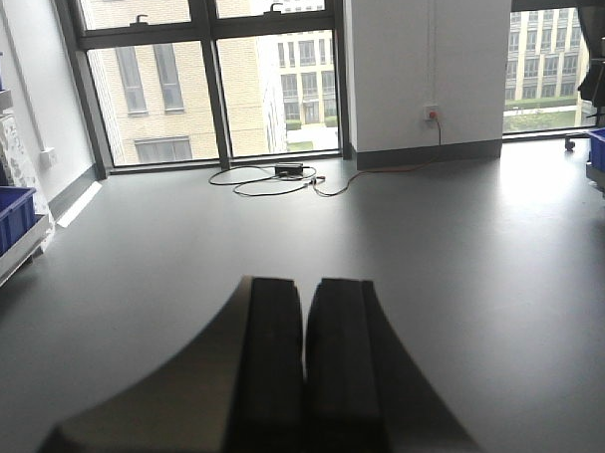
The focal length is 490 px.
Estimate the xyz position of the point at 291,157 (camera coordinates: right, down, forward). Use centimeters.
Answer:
(-7.0, -44.8, 319.2)

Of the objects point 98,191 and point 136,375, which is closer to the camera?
point 136,375

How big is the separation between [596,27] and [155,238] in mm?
2527

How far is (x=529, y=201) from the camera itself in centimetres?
230.2

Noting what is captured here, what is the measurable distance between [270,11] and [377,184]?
123.7 centimetres

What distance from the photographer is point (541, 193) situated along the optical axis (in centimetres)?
237.4

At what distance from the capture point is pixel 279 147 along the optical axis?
322.4 centimetres

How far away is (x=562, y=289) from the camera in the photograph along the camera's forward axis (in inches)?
65.35

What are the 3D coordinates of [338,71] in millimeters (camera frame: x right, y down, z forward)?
(218, -941, 2960)

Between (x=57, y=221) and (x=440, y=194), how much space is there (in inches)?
76.55

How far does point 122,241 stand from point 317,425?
2.376m

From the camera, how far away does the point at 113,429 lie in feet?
0.223

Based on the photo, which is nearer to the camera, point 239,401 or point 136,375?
point 239,401

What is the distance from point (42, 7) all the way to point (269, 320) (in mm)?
3164

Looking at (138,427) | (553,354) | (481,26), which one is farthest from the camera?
(481,26)

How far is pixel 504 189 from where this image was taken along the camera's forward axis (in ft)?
8.043

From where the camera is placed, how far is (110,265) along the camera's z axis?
2.096 metres

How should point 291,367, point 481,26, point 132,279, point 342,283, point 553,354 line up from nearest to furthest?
point 291,367 → point 342,283 → point 553,354 → point 132,279 → point 481,26

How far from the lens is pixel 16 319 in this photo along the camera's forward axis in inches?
70.18

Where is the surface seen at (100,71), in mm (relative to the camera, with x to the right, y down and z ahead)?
(-1259, -970, 3036)

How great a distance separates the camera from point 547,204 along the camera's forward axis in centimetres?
225.0

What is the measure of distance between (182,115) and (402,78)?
1387 mm

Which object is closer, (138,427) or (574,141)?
(138,427)
